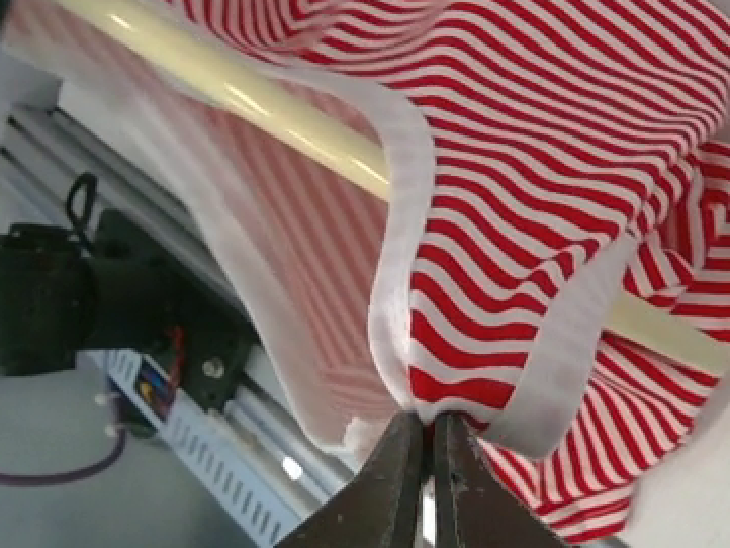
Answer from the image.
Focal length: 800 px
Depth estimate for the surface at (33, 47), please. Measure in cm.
Roughly 25.2 cm.

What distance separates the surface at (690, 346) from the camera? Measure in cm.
Roughly 24.5 cm.

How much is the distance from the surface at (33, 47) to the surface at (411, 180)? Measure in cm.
Roughly 14.0 cm.

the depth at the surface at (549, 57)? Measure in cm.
Roughly 25.0 cm.

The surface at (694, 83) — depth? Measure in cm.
Roughly 26.5 cm.

